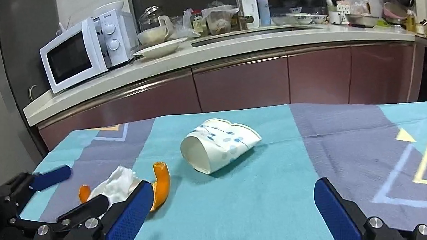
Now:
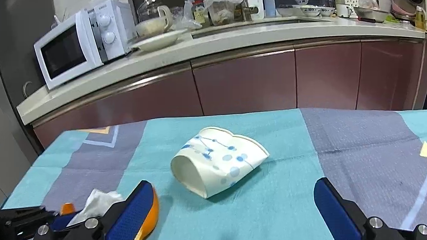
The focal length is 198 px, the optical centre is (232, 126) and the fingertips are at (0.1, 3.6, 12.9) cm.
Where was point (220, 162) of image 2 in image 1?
[221, 142]
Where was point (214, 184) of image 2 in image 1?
[216, 159]
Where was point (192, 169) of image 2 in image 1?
[198, 148]
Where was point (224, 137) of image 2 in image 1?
[224, 126]
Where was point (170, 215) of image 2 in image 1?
[179, 189]
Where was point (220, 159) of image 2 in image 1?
[221, 140]
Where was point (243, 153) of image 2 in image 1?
[240, 136]
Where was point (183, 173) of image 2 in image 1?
[190, 154]
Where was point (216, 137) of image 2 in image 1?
[217, 125]
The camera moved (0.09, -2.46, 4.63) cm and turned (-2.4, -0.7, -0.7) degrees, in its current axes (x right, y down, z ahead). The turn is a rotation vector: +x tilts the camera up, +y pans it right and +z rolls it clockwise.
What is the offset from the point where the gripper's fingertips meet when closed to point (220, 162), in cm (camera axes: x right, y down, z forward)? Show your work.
Match in image 1: (221, 142)
Lens distortion: small
Corrected for the turn = (221, 142) rotated by (2.4, 0.7, 0.7) degrees = (223, 134)
Shift in y = 134 − 162 = -28 px
Pixels from centre = 134 − 126 = 8 px
Depth = (focal length × move down − pixels from centre × move ahead) / shift = (198 × (-2.46) − 8 × 4.63) / (-28) = (-487.08 − 37.04) / (-28) = -524.12 / (-28) = 18.7 cm
Right of the camera = (x − centre x) × depth / focal length = (220 − 232) × 18.7 / 198 = -1.1 cm
Down from the camera = (y − centre y) × depth / focal length = (162 − 126) × 18.7 / 198 = 3.4 cm
Offset = (right, down, depth) − fingertips = (-1.1, 3.4, 18.7) − (0.1, 3.6, 12.9) = (-1.2, -0.2, 5.8) cm
Between the fingers? no
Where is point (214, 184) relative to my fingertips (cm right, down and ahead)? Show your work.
Match in image 1: (216, 159)
Lens distortion: small
Corrected for the turn = (216, 159) rotated by (2.4, 0.7, 0.7) degrees = (218, 150)
Shift in y = 150 − 184 = -34 px
Pixels from centre = 150 − 126 = 24 px
Depth = (focal length × move down − pixels from centre × move ahead) / shift = (198 × (-2.46) − 24 × 4.63) / (-34) = (-487.08 − 111.12) / (-34) = -598.2 / (-34) = 17.6 cm
Right of the camera = (x − centre x) × depth / focal length = (214 − 232) × 17.6 / 198 = -1.6 cm
Down from the camera = (y − centre y) × depth / focal length = (184 − 126) × 17.6 / 198 = 5.2 cm
Offset = (right, down, depth) − fingertips = (-1.6, 5.2, 17.6) − (0.1, 3.6, 12.9) = (-1.7, 1.6, 4.7) cm
Between the fingers? no
